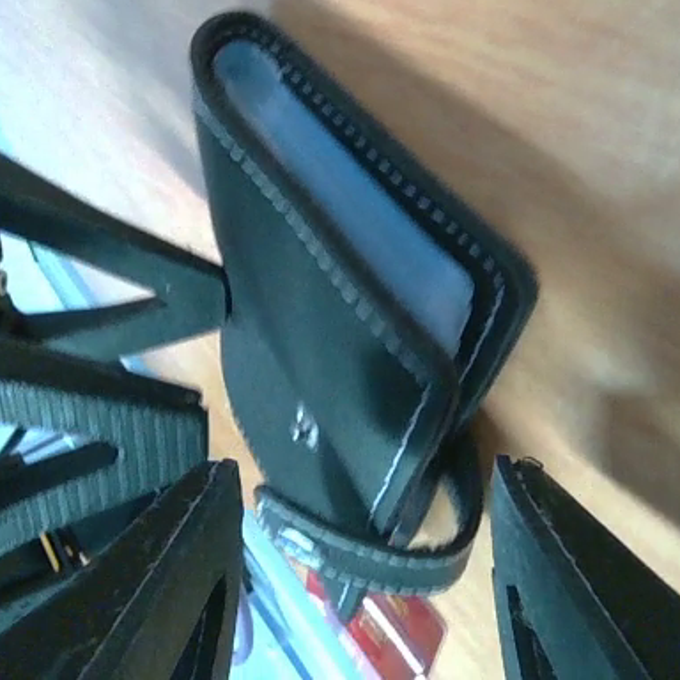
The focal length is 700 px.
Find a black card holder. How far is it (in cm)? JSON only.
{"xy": [379, 307], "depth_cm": 8.7}
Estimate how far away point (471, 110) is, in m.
0.086
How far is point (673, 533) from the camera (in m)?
0.087
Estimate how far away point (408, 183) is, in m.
0.095
